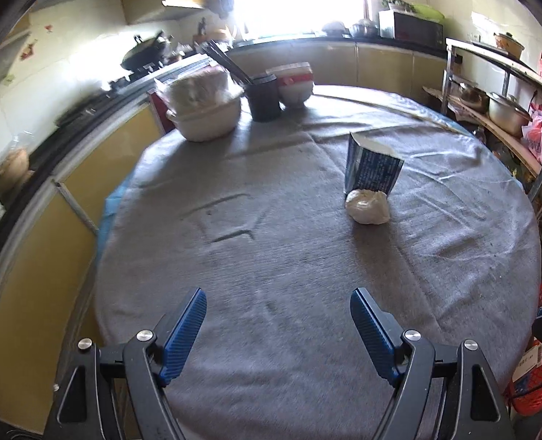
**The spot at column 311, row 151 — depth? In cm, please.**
I'd estimate 36.9cm.

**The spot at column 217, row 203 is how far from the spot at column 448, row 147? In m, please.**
Roughly 0.463m.

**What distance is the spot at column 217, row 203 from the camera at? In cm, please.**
31.2cm.

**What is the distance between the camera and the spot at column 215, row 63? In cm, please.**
39.0cm from the camera.

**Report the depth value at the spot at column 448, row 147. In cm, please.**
Estimated at 33.9cm.

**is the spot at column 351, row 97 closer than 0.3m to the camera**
No

